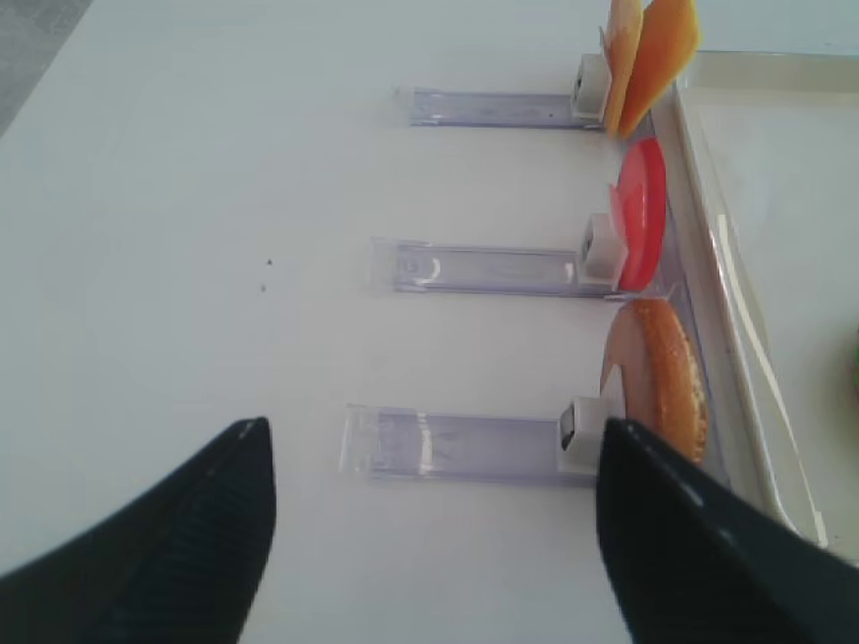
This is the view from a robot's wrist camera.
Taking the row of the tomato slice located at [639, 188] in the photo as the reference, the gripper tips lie below it.
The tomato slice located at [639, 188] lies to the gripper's right.
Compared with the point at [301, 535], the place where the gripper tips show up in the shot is higher.
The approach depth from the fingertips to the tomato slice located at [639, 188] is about 24.2 cm.
